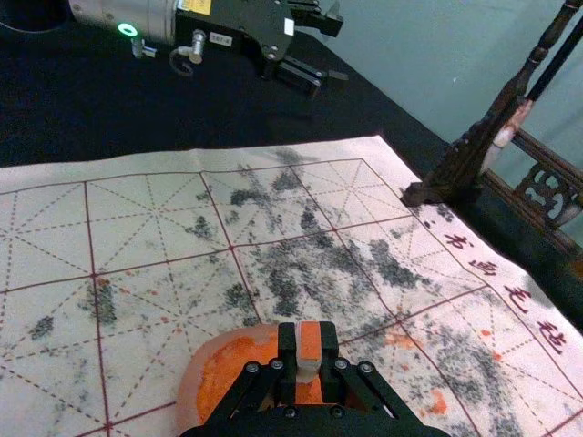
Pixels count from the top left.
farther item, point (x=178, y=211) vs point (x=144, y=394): point (x=178, y=211)
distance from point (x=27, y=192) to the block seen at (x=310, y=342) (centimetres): 27.0
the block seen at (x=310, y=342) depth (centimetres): 14.3
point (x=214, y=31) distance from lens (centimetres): 29.0
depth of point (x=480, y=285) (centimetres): 30.7
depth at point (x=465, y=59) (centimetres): 46.7
